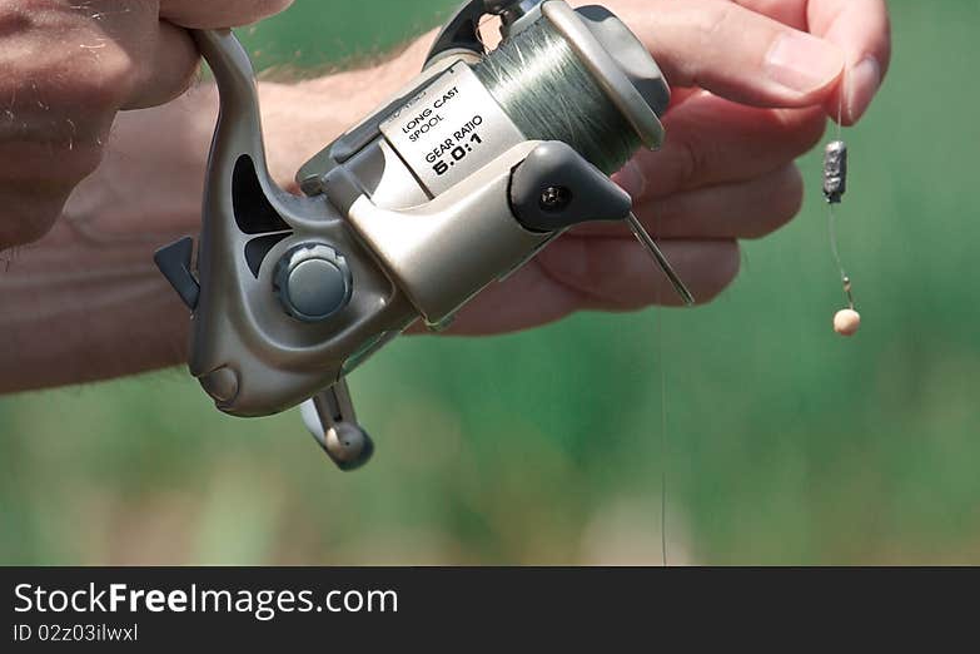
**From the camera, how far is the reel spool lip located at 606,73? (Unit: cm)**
45.4 cm

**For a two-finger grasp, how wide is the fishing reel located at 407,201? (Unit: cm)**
8.1 cm

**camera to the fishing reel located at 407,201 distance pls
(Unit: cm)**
45.4 cm

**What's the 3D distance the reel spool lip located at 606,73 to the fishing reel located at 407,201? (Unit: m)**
0.053 m

